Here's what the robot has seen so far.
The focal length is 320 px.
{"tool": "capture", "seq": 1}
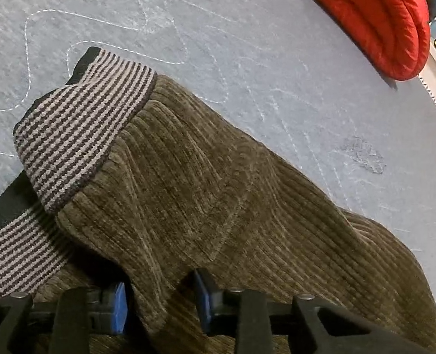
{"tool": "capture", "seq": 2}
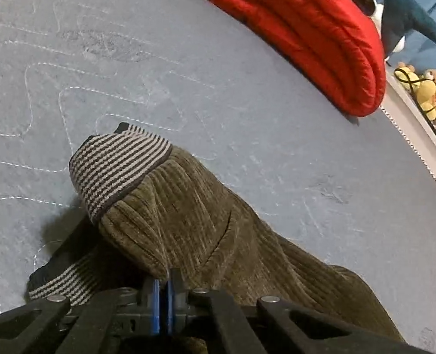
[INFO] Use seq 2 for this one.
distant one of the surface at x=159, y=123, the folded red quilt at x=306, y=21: The folded red quilt at x=306, y=21.
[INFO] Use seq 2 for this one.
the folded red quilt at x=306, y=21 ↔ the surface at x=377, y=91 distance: 11 inches.
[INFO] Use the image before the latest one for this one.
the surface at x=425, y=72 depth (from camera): 43 inches.
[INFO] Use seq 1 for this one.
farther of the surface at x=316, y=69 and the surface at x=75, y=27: The surface at x=316, y=69.
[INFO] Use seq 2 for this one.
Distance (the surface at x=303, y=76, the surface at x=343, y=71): 5 inches.
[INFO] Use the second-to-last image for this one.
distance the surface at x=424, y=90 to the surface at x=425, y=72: 3 inches.
